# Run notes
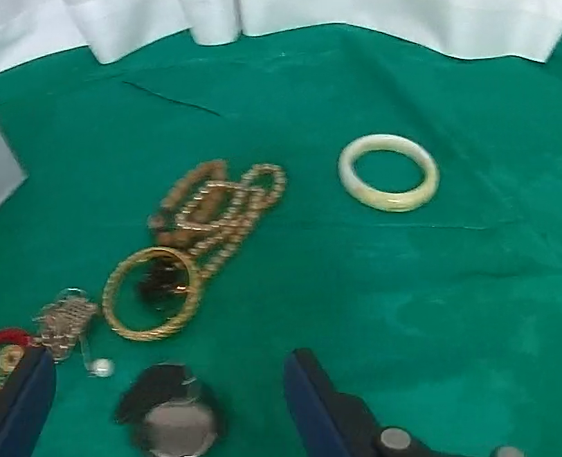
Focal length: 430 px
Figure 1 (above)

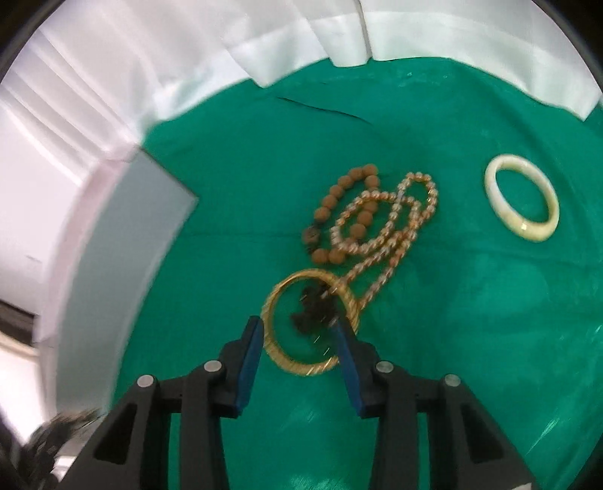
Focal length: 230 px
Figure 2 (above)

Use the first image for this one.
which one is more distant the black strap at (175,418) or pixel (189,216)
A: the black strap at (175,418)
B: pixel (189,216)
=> B
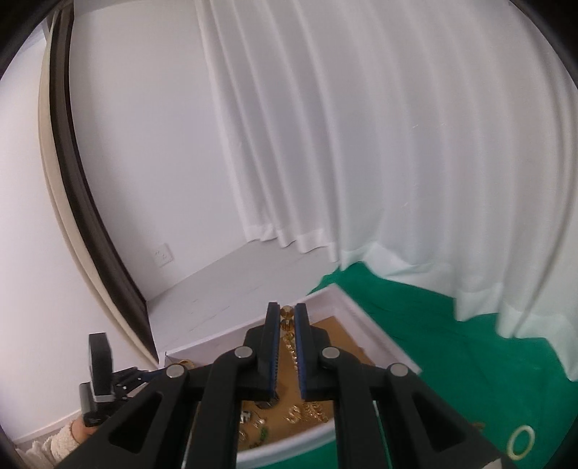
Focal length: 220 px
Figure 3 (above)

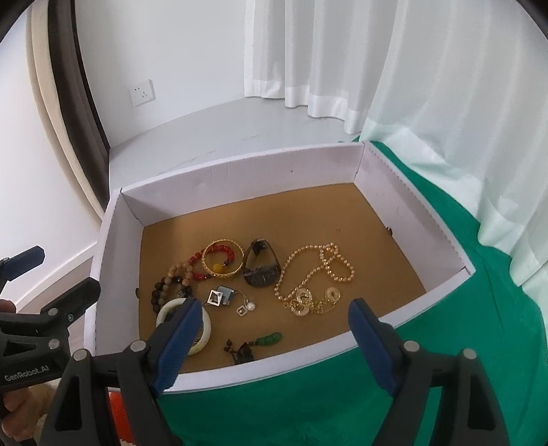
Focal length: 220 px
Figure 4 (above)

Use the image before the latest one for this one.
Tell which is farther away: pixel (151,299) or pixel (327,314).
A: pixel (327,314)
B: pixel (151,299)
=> B
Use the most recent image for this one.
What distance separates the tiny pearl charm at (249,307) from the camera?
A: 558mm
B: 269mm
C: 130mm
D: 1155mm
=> B
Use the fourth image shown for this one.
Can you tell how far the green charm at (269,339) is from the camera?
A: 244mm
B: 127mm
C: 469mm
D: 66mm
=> A
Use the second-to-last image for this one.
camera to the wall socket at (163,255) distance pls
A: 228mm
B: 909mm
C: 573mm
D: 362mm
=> B
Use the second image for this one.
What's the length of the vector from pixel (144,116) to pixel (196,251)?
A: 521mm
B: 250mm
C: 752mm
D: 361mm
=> A
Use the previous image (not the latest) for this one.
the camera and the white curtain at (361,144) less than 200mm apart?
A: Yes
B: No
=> B
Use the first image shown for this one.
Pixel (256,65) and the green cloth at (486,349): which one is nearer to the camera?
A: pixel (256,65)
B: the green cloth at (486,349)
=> B
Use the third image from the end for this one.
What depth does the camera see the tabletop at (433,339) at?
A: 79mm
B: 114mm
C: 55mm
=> B
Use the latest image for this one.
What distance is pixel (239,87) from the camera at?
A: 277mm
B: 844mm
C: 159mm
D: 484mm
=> B
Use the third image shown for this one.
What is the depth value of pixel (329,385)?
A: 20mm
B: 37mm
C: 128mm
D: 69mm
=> D
